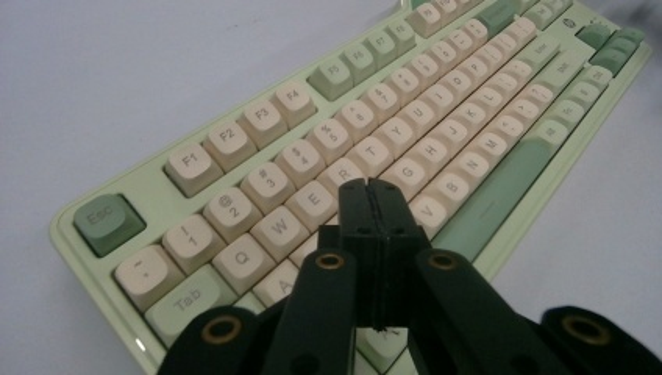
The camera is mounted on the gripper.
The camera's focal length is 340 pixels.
To grasp the letter key @ [313, 199], the gripper must open about 0.7 inches.
